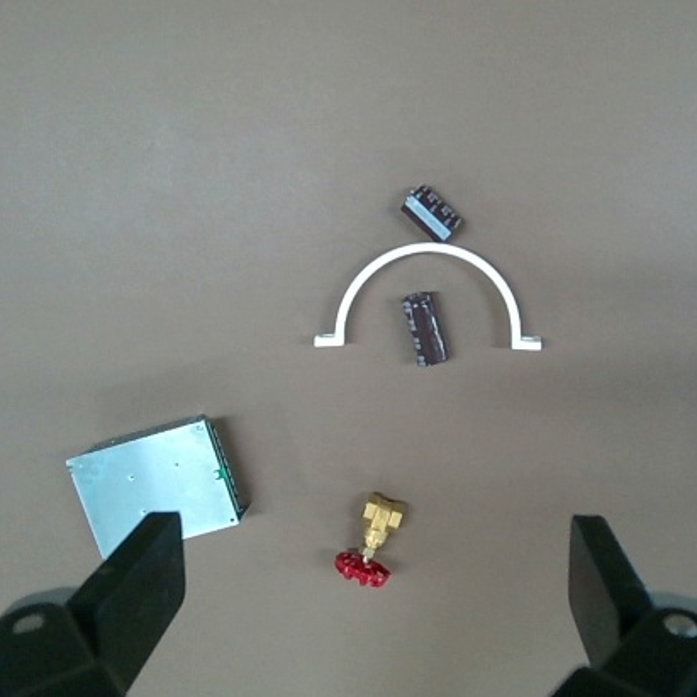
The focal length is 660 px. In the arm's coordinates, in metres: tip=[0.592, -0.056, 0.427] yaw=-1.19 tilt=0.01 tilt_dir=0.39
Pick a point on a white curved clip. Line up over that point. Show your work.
White curved clip: pixel (519, 341)
Where the gripper would land: (407, 334)
Error right in the picture ≈ 0.098 m
Error up in the picture ≈ -0.005 m
Picture right, in the arm's axes = (cos(yaw), sin(yaw)) = (cos(-1.19), sin(-1.19)) = (0.372, -0.928)
Picture up, in the arm's axes = (-sin(yaw), cos(yaw)) = (0.928, 0.372)
Move = error right * picture right + error up * picture up = 0.098 * (0.372, -0.928) + (-0.005) * (0.928, 0.372) = (0.032, -0.093) m
Target = tip + move = (0.592, -0.056) + (0.032, -0.093) = (0.624, -0.149) m
Length of the move = sqrt(0.032^2 + (-0.093)^2) = 0.098 m
Lined up before moving (within 0.02 m)? 0.098 >= 0.02, so no
